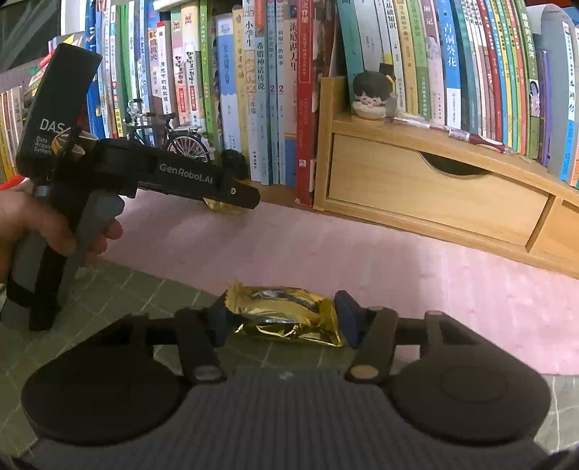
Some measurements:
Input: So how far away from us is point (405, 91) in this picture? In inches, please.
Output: 9
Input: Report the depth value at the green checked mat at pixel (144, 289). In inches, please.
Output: 7
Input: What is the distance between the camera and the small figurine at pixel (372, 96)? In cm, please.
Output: 20
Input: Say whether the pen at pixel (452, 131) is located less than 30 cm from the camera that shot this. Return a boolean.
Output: true
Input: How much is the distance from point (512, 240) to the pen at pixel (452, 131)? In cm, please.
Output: 13
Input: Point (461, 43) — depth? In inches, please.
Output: 7
